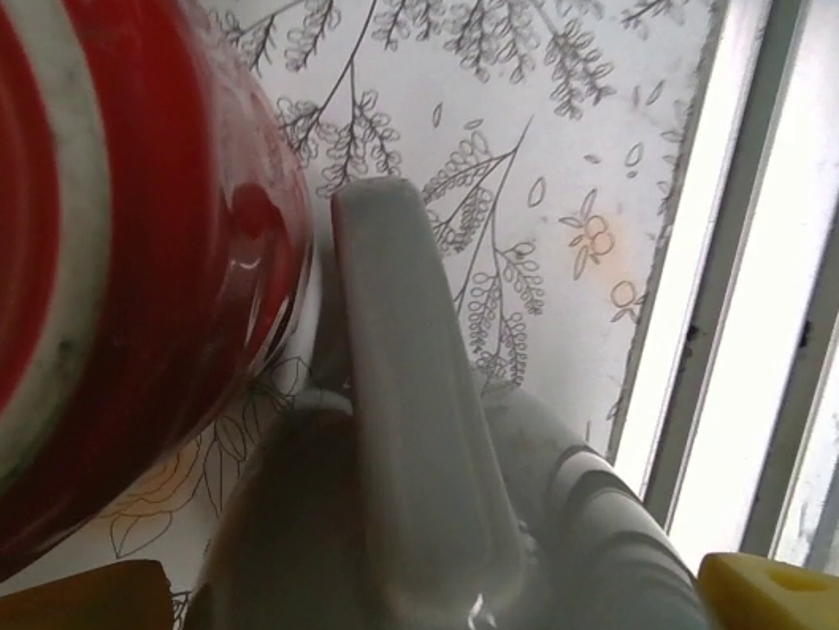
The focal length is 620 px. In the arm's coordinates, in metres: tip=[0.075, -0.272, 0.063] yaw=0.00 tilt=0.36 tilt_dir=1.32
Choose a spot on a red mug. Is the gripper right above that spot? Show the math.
Red mug: at (49, 265)
Going straight down, the gripper lands at: (409, 485)
Gap right in the picture ≈ -0.034 m
Gap up in the picture ≈ 0.047 m
Picture right, in the arm's axes = (cos(yaw), sin(yaw)) = (cos(0.00), sin(0.00)) = (1.000, 0.000)
Picture up, in the arm's axes = (-sin(yaw), cos(yaw)) = (0.000, 1.000)
Move = gap right · picture right + gap up · picture up = -0.034 · (1.000, 0.000) + 0.047 · (0.000, 1.000) = (-0.034, 0.047) m
New position = tip + move = (0.075, -0.272) + (-0.034, 0.047) = (0.041, -0.225) m
Length of the move = √((-0.034)² + 0.047²) = 0.058 m
Lined up (within 0.02 m)? 0.058 ≥ 0.02, so no
